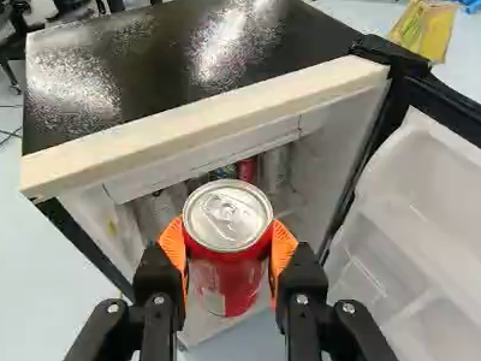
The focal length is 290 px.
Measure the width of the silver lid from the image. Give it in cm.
5.3

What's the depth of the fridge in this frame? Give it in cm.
37.3

